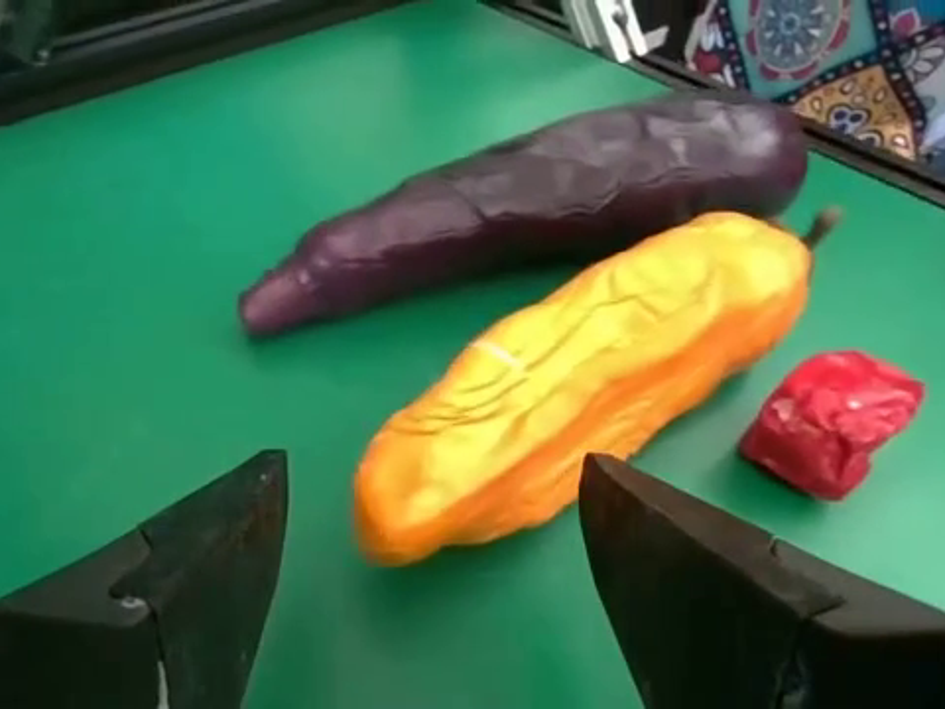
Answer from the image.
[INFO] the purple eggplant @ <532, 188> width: 3.2 cm
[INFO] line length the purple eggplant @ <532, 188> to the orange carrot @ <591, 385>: 6.0 cm
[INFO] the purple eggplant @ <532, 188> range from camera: 15.9 cm
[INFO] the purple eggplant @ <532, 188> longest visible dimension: 14.5 cm
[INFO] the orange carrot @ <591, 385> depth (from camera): 12.3 cm
